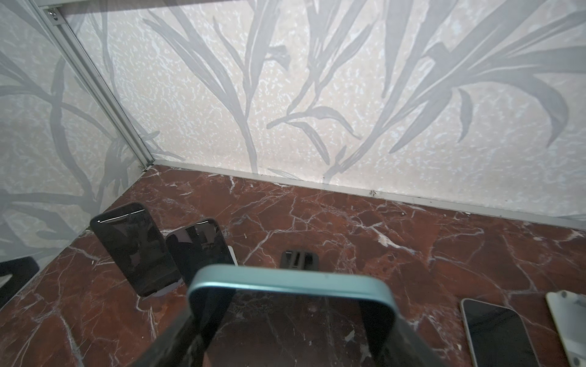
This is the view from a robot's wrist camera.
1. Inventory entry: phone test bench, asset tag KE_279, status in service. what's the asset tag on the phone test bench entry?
The asset tag is KE_279.
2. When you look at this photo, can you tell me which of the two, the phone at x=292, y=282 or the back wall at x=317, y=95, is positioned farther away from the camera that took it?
The back wall.
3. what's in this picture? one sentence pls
Several dark-screened phone-like devices sit on a reddish-brown, white-veined surface, with pale walls patterned with grey leaves behind and a light teal-edged object close to the camera.
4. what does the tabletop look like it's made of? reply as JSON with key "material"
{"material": "marble or a marble-look finish"}
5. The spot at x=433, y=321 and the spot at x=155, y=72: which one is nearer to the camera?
The spot at x=433, y=321.
